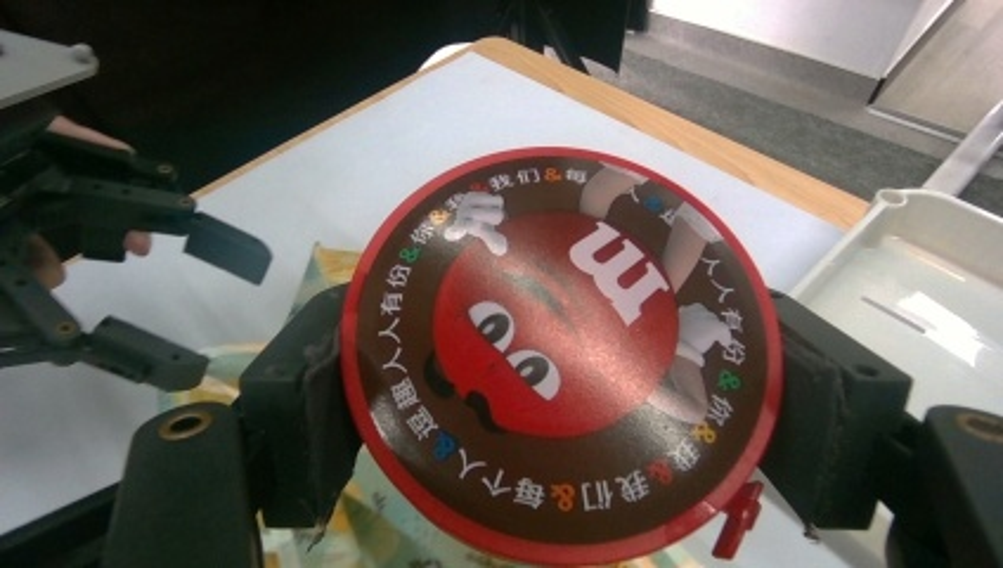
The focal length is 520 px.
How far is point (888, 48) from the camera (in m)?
1.34
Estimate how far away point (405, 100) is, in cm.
49.0
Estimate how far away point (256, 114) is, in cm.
115.1
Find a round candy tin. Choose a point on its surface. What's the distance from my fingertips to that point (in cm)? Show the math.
Where the fingertips would meet: pixel (541, 313), depth ≈ 11.2 cm
Round candy tin: pixel (561, 337), depth ≈ 7.8 cm
Forward = object depth − fingertip depth = 7.8 − 11.2 = -3.4 cm
Right of the fingertips ≈ 0.0 cm
Down from the fingertips ≈ 0.2 cm
Total distance = √(forward² + right² + down²) = √((-3.4)² + 0.0² + 0.2²) = 3.4 cm
